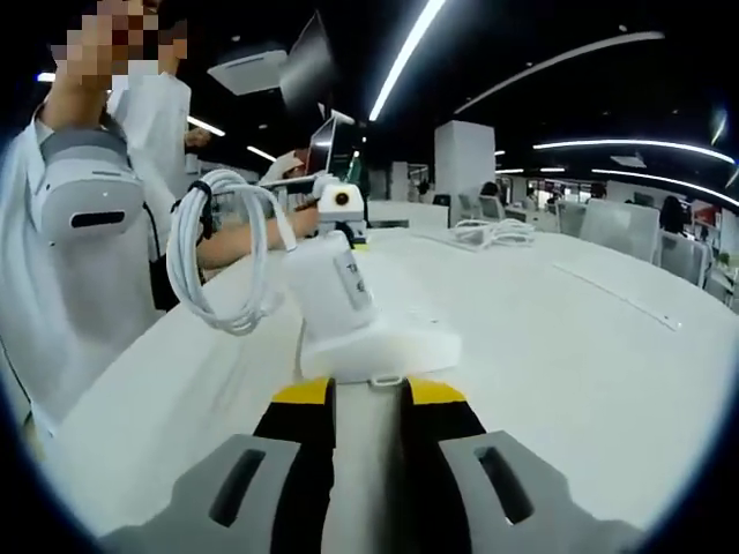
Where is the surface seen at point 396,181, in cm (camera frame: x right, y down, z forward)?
(65.7, -227.8, 553.6)

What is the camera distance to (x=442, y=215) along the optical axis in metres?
2.288

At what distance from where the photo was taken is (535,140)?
3.877m

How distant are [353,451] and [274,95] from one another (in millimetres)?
4620

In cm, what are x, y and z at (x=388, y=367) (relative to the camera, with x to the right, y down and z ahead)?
(1.1, 5.3, 13.5)

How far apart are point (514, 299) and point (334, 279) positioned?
21.9cm

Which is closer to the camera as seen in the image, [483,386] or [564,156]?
[483,386]

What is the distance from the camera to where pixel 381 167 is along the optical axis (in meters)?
5.441

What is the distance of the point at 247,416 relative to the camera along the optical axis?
0.354 feet

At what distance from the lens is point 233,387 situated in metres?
0.129

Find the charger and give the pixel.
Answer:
[331, 291]

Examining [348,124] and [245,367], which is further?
[348,124]

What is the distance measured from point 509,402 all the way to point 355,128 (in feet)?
6.663

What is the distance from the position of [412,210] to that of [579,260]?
2039 mm

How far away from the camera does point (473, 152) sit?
163.83 inches

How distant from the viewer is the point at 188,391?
0.116 m

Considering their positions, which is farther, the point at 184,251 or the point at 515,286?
the point at 515,286

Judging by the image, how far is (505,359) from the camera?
14.9cm
